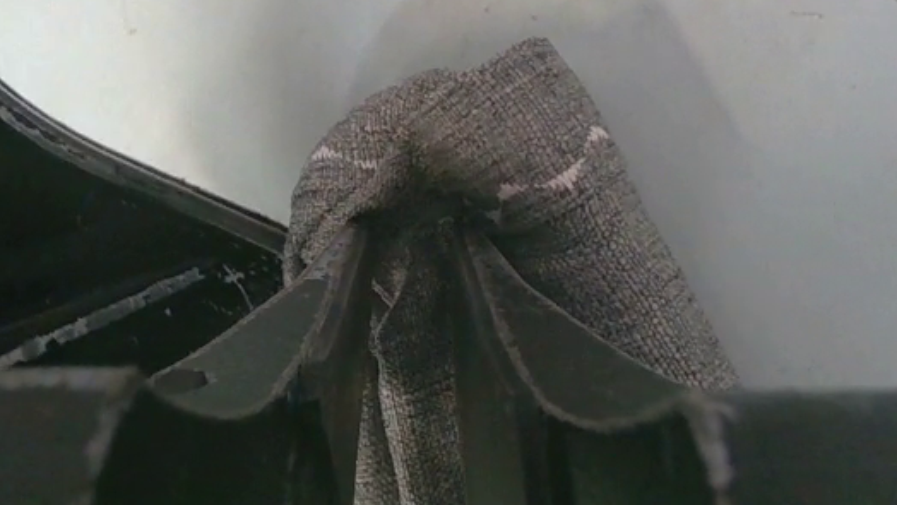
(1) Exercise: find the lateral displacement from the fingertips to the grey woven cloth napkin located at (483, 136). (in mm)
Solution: Right 13 millimetres
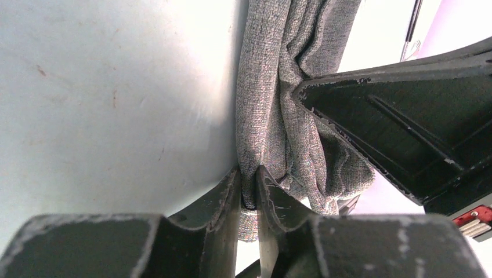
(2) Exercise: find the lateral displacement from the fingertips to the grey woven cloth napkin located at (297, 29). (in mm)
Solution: Right 26 millimetres
